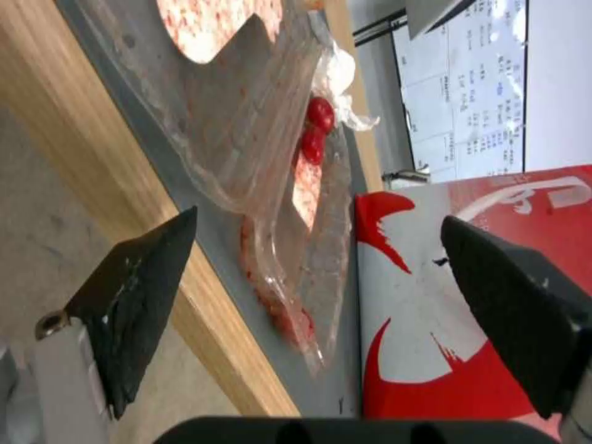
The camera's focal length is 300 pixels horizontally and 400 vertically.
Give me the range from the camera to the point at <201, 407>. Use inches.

The point at <201, 407> lies at roughly 47.7 in from the camera.

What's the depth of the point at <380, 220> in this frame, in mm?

From where the picture was taken, the point at <380, 220> is about 418 mm away.

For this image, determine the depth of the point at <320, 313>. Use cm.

Measured from the camera, the point at <320, 313> is 20.3 cm away.

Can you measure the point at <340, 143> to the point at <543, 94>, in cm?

The Euclidean distance from the point at <340, 143> to the point at <543, 94> measures 290.1 cm.

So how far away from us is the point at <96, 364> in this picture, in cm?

In this image, the depth of the point at <96, 364> is roughly 6.9 cm.

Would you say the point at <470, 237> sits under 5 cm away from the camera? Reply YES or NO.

NO

